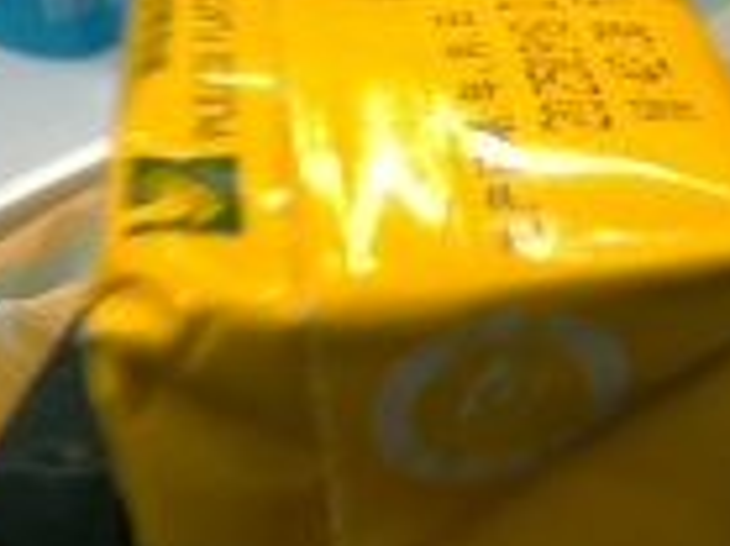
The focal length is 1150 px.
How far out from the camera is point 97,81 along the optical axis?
1.208 feet

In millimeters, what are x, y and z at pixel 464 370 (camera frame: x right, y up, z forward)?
(6, -5, 63)

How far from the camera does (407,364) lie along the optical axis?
6.3 centimetres

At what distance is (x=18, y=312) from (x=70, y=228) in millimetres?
44

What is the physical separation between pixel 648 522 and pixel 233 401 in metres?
0.028

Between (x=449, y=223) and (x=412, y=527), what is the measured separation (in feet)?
0.063

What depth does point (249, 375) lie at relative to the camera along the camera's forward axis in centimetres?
6.2

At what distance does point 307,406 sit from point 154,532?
0.014 m

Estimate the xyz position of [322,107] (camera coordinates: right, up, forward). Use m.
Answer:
(-0.003, 0.010, 0.073)

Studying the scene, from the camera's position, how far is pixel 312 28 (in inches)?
3.11

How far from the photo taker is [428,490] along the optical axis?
0.223 ft

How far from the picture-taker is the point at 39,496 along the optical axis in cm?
7.0

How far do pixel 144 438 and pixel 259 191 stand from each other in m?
0.016

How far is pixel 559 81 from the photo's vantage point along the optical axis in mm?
74

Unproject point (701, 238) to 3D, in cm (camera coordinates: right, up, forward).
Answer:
(1.9, 0.2, 6.3)

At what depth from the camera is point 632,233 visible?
6.3cm

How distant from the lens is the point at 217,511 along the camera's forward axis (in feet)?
0.223
